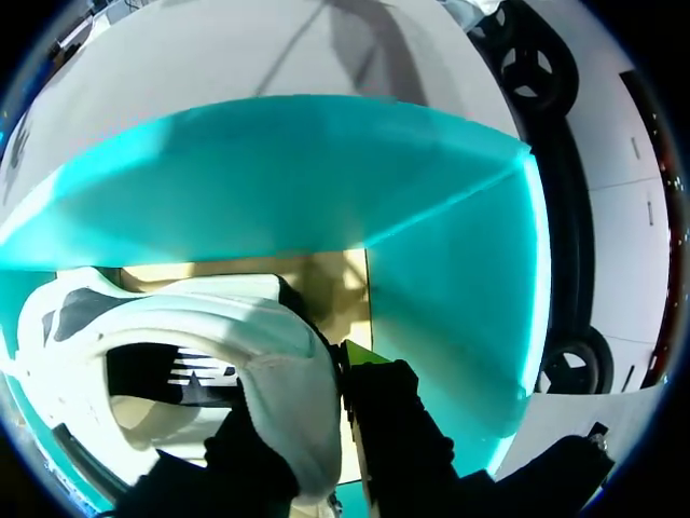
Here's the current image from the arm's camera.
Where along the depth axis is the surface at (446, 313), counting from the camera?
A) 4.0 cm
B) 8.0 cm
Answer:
B
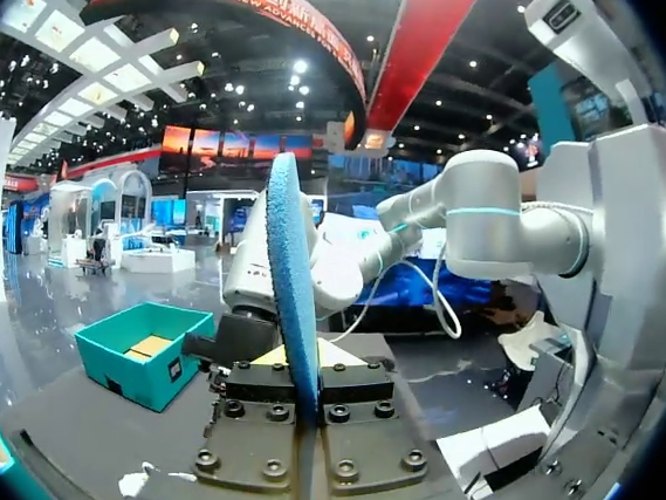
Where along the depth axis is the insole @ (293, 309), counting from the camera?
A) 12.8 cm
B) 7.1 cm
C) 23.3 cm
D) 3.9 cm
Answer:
B
